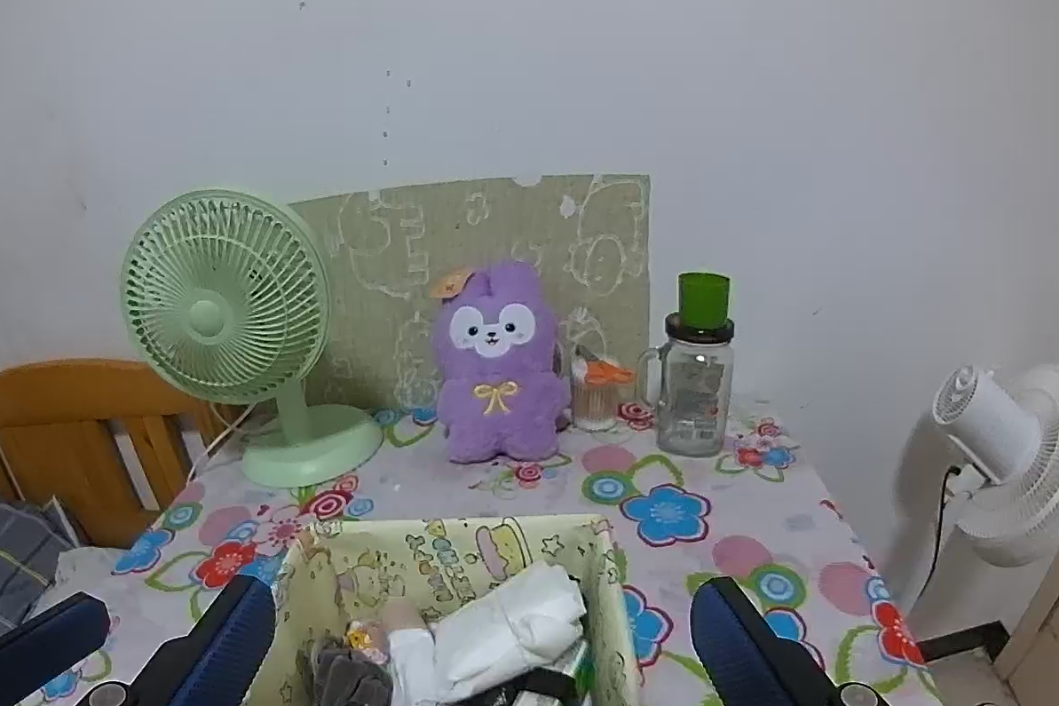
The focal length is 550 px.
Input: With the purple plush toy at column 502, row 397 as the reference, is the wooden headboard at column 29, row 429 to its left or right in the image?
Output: Left.
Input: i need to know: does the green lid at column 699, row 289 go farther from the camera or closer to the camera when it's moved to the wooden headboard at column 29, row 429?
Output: Farther.
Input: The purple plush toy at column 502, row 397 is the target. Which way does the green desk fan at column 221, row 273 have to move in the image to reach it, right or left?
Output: Right.
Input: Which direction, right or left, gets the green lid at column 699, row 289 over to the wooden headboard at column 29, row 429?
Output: Left.
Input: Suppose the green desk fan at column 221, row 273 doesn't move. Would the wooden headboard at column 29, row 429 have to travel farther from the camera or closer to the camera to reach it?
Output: Closer.
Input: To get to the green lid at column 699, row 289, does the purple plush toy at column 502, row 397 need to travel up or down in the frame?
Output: Up.
